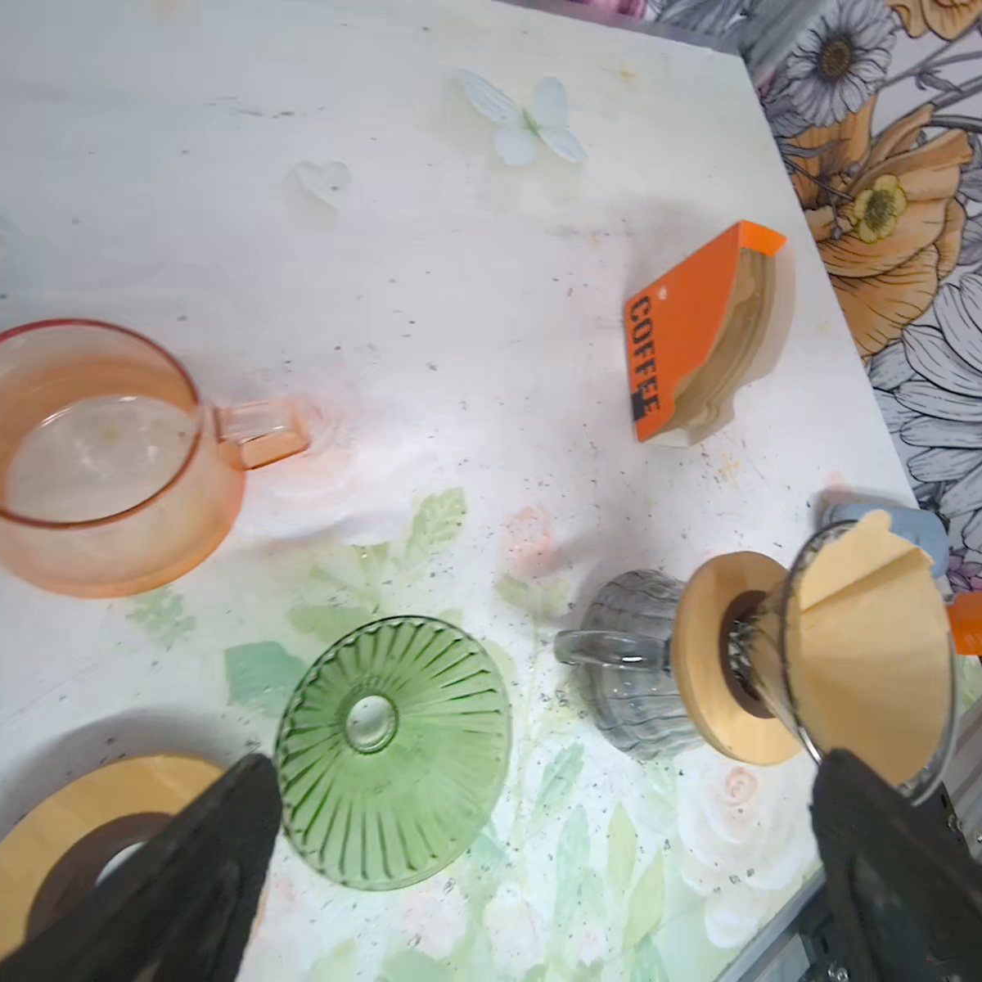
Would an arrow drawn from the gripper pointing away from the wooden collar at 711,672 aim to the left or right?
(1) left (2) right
1
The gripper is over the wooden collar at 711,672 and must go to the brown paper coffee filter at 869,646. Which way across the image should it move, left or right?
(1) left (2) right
2
